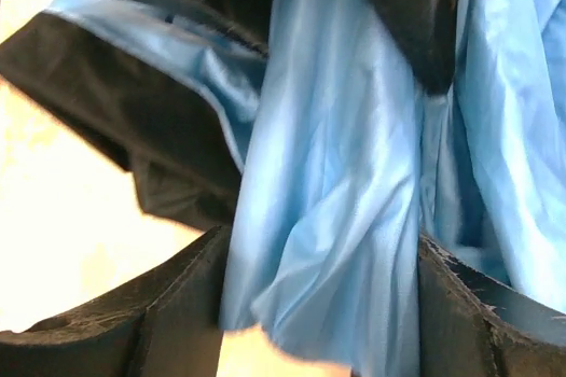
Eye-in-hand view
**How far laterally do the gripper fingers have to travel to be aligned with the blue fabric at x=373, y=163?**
Right by 1.5 centimeters

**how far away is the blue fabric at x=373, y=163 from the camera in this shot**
11.3 centimeters

